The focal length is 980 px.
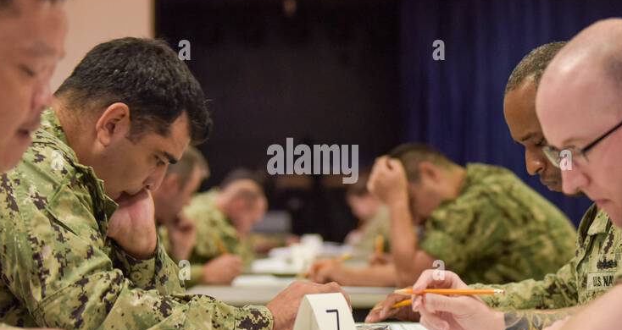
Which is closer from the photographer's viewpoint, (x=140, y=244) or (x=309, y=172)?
(x=140, y=244)

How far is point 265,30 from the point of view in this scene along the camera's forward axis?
31.2 feet

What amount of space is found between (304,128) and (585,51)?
26.0 feet

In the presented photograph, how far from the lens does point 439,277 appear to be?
79.6 inches

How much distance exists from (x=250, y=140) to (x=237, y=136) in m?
0.13

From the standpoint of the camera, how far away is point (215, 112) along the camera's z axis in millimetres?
9393

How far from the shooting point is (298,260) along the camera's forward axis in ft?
17.5

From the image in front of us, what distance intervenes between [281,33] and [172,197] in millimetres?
4964

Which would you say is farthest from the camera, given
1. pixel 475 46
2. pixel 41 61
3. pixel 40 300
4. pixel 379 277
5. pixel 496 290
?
pixel 475 46

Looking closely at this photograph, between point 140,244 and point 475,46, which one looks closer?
point 140,244

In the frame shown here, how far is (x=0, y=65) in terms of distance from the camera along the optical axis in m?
1.29

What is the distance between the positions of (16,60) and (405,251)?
2984 mm

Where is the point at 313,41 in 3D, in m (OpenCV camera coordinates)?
(0.02, -1.19, 9.49)

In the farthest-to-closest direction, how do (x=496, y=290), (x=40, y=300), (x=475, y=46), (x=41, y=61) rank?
1. (x=475, y=46)
2. (x=496, y=290)
3. (x=40, y=300)
4. (x=41, y=61)

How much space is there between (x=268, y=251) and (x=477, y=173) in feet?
9.56

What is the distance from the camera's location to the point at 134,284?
218 centimetres

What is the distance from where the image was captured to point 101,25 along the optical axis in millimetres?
7707

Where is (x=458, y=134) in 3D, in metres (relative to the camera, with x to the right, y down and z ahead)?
(1.31, -0.28, 8.80)

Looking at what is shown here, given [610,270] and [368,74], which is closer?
[610,270]

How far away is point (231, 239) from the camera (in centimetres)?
566

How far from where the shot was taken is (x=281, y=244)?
7086 mm

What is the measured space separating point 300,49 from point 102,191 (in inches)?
298

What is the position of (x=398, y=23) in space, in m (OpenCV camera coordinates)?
(0.84, -1.36, 9.49)
